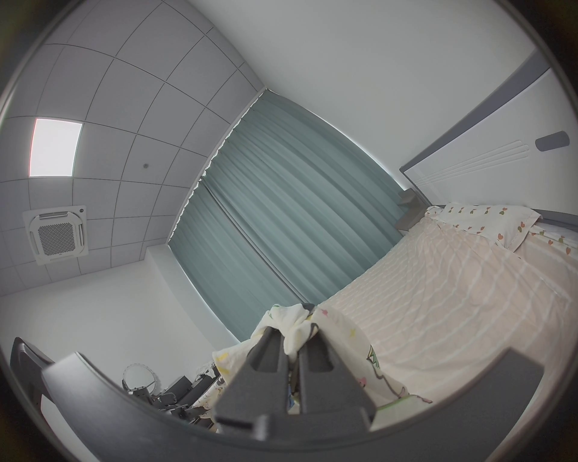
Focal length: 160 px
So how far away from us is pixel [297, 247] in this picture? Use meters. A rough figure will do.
1.8 m
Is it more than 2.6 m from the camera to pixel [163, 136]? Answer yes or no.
no
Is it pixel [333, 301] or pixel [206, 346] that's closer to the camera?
pixel [333, 301]
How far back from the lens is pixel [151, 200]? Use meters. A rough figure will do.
1.8 m
